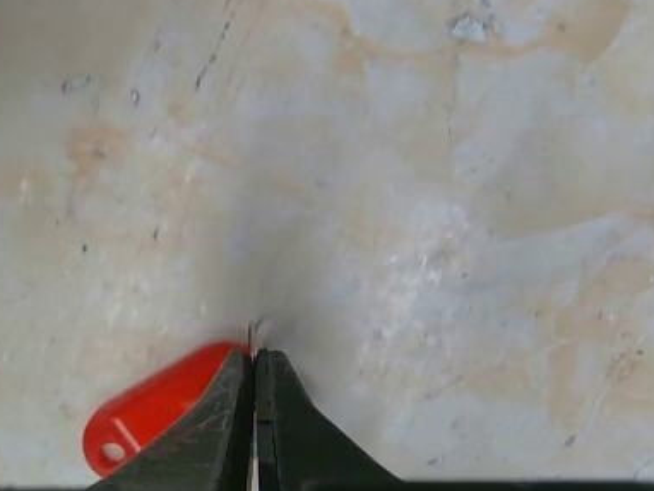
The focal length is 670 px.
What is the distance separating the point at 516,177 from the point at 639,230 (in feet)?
0.105

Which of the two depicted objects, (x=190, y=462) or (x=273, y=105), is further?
(x=273, y=105)

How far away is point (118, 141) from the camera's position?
0.478ft

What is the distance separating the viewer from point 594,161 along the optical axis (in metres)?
0.156

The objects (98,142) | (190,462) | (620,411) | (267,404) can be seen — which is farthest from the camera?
(620,411)

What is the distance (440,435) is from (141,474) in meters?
0.101

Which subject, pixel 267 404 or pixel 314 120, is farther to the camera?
pixel 314 120

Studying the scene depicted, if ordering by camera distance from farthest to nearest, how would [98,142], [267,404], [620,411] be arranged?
[620,411] > [98,142] > [267,404]

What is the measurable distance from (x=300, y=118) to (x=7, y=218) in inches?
2.73

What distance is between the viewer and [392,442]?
163 millimetres

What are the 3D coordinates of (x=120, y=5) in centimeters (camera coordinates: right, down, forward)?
(-4.4, -5.1, 14.1)

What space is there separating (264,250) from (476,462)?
7.4 centimetres

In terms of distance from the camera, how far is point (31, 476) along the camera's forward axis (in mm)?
157

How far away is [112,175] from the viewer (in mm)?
147

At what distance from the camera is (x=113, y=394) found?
0.155 meters

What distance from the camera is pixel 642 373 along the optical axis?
16.6 cm

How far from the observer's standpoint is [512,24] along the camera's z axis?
0.490 ft

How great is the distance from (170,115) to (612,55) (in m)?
0.097

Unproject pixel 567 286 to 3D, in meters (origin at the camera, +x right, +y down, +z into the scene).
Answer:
(0.056, 0.010, 0.160)

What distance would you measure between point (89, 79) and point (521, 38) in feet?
0.308

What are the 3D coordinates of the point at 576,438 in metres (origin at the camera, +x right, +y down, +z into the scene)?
(0.061, 0.048, 0.167)

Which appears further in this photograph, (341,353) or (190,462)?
(341,353)

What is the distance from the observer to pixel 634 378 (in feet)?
0.543
